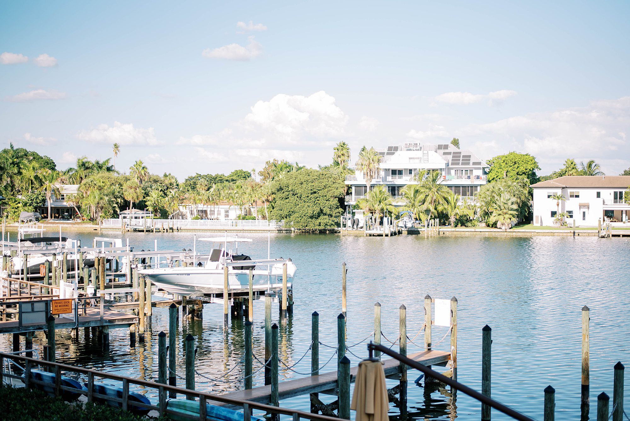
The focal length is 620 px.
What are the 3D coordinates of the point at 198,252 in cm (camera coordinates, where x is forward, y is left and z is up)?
(5872, 1112, -402)

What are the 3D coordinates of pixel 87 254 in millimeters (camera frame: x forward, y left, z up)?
(37938, 14012, -2696)

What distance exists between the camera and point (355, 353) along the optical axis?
23.5 m

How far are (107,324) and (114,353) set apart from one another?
1406mm

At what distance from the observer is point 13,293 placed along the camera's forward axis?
2870 cm

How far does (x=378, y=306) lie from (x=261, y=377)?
16.3ft

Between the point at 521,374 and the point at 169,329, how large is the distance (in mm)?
11571

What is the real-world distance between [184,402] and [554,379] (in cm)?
1279

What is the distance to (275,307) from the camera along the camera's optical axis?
3203cm

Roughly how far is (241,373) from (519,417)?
44.9ft

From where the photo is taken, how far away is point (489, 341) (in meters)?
15.6

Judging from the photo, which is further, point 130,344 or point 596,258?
point 596,258

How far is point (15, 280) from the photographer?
26.2 metres

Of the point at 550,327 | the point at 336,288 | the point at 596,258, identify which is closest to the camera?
the point at 550,327

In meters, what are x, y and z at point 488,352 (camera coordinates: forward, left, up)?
(15.63, -4.41, -3.60)

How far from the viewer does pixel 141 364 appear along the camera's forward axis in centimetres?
2188

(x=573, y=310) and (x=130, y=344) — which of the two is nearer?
(x=130, y=344)

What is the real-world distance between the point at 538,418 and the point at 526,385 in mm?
2662

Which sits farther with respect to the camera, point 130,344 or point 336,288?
point 336,288

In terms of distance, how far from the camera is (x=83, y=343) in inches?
976

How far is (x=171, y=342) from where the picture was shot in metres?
17.6

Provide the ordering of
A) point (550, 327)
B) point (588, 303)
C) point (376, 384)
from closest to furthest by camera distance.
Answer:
point (376, 384) → point (550, 327) → point (588, 303)

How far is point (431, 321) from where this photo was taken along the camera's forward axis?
1931 centimetres
